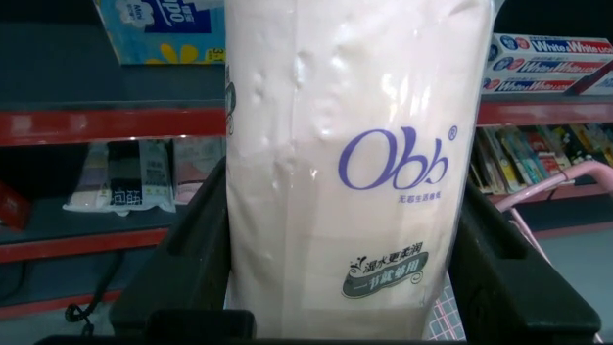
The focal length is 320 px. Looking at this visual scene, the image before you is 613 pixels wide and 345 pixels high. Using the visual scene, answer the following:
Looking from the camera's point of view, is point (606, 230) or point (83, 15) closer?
point (83, 15)

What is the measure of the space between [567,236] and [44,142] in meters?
1.81

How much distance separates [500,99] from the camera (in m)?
0.50

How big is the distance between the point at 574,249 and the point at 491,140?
0.83 m

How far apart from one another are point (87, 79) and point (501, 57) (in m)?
0.52

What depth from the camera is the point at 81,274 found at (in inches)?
38.76

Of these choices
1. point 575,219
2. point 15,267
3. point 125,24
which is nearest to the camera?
point 125,24

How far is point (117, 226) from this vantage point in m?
0.69

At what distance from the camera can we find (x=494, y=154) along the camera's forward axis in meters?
0.97

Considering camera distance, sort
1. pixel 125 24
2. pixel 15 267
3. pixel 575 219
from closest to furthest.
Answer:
pixel 125 24
pixel 15 267
pixel 575 219

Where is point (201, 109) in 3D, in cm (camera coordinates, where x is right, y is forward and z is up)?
(-12.8, 38.8, 7.7)

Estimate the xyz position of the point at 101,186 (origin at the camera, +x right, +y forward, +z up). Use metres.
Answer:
(-0.448, 0.694, -0.031)

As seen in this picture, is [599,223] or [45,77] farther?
[599,223]

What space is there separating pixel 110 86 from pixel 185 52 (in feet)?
0.32

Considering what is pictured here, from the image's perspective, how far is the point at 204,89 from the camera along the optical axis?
0.40 meters

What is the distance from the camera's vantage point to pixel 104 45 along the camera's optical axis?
40.5 cm

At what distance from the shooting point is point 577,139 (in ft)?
3.75

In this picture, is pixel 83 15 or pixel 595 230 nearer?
pixel 83 15

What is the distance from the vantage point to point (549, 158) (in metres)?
1.05

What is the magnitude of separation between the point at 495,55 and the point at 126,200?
718 millimetres

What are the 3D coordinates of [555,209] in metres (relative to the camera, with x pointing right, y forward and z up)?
(1.059, 1.343, -0.156)

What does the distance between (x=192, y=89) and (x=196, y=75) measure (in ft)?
0.07

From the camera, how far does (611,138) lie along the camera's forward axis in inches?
47.46
